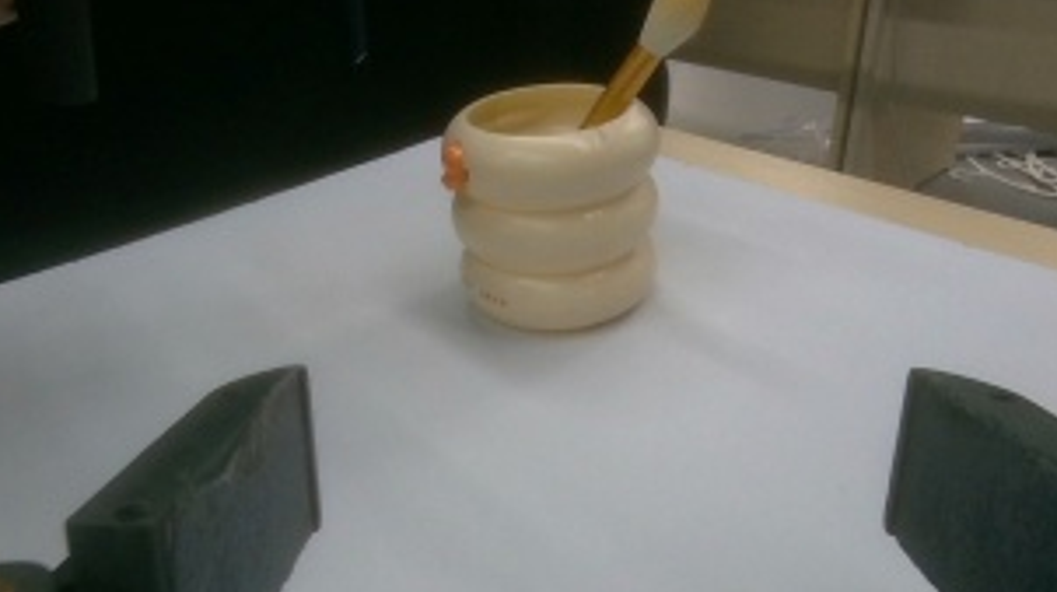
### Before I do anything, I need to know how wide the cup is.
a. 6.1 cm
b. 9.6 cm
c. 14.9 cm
b.

